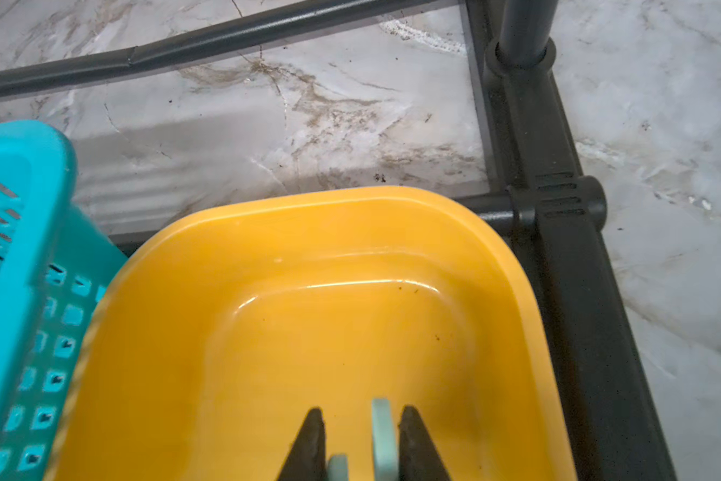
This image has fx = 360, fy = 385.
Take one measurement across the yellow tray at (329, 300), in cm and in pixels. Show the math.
Real size ≈ 15.5 cm
Edges: (79, 366), (551, 366)
Size in the image = 551 − 79 = 472 px
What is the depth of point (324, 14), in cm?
25.1
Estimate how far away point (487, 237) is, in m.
0.122
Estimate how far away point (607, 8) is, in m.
0.227
